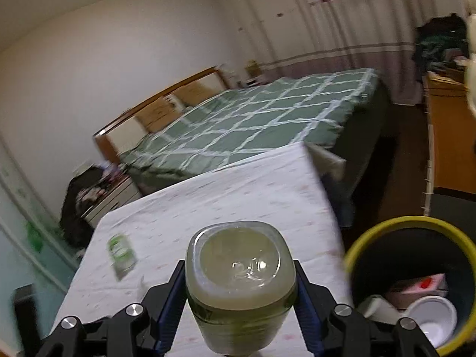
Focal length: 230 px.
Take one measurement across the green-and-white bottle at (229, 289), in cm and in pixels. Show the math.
Physical size ≈ 5.0 cm
Edge pixels: (189, 305), (295, 265)
Apparent size = √((295 - 189)² + (305 - 265)²) = 113 px
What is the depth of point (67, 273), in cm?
130.0
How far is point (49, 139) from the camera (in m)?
1.72
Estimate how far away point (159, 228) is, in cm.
49.3
